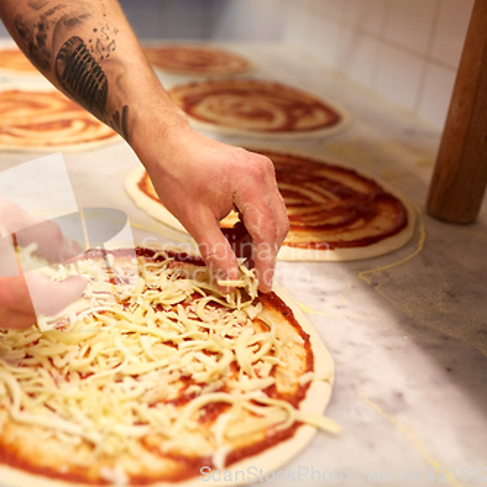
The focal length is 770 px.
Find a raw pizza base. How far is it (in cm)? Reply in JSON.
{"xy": [285, 249], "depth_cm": 74.0}
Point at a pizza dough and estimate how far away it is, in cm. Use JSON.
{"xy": [125, 385], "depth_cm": 52.8}
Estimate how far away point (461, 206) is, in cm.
79.4
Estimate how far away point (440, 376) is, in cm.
57.2
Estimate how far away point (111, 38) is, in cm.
73.3
